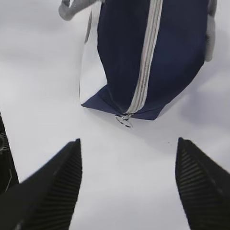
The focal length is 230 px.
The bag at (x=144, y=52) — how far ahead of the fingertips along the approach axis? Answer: Roughly 0.136 m
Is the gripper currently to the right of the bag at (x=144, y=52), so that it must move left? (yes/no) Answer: No
